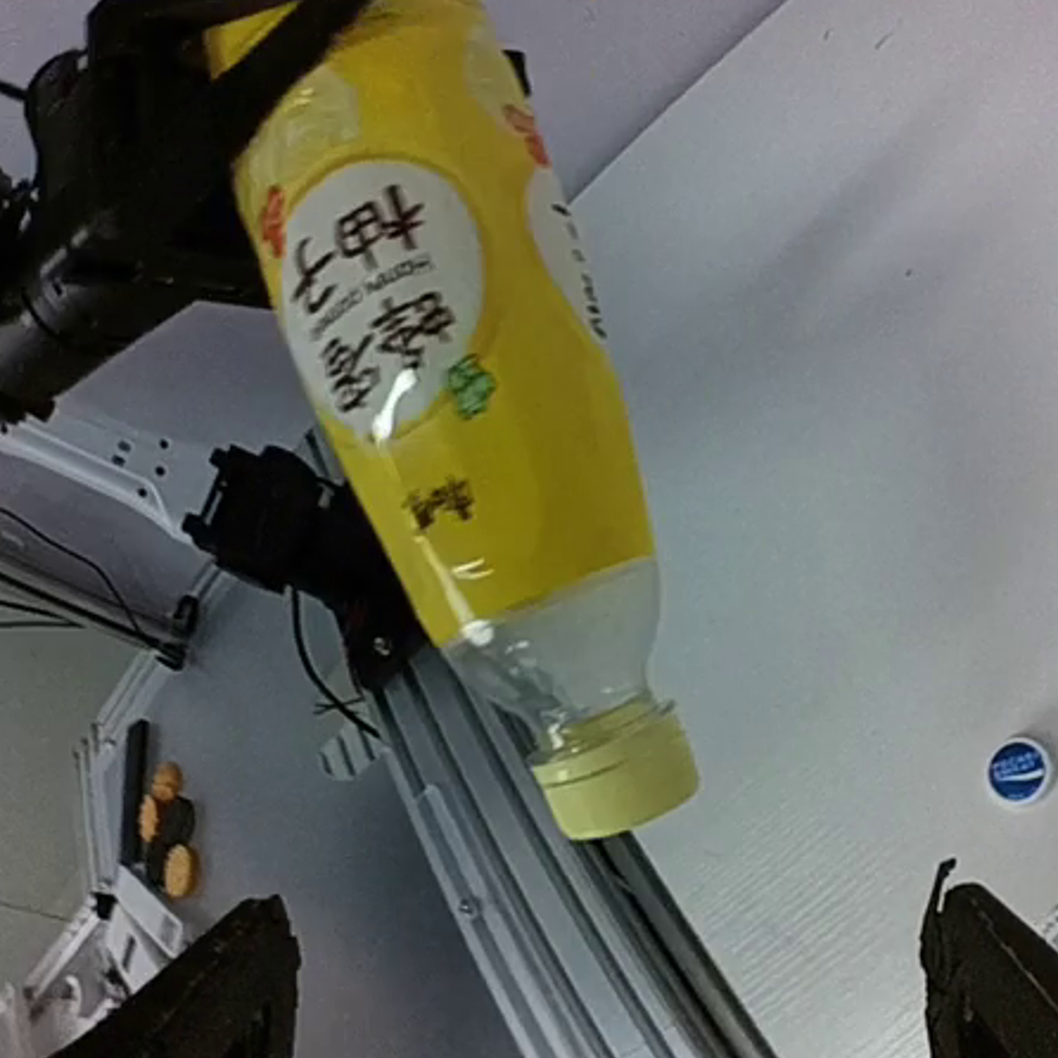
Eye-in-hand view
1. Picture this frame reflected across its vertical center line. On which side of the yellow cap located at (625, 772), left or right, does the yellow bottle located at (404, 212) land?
right
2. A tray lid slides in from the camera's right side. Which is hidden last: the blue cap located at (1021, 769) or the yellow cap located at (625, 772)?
the yellow cap
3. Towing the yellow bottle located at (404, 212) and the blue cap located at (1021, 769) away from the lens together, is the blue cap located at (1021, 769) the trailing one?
no
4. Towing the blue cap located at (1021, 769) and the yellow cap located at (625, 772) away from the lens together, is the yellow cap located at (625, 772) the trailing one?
yes
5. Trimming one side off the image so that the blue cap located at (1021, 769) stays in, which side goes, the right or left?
left
